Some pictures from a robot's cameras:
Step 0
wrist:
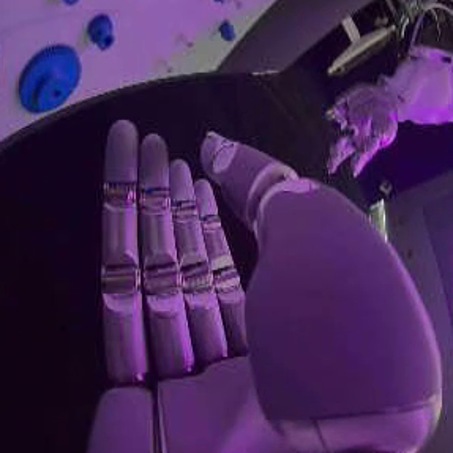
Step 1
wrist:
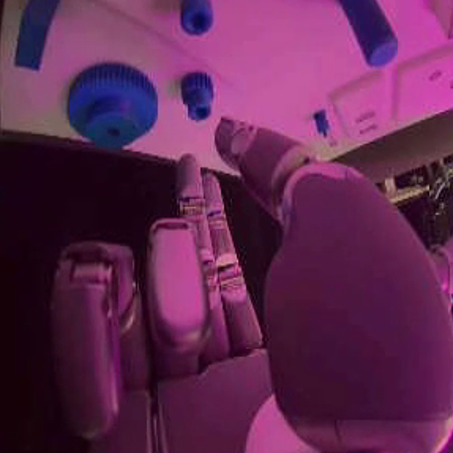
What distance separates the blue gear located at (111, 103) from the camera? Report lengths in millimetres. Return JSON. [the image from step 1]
{"value_mm": 109}

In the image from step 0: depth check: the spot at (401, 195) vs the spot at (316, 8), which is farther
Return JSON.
{"value": "spot at (401, 195)"}

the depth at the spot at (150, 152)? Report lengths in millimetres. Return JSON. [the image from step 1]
{"value_mm": 206}

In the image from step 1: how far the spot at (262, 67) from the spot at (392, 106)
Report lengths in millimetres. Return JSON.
{"value_mm": 165}

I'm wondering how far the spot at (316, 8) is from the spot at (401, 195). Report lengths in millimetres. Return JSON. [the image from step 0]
{"value_mm": 2830}

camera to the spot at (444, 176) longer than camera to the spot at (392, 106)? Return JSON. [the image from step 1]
{"value": true}

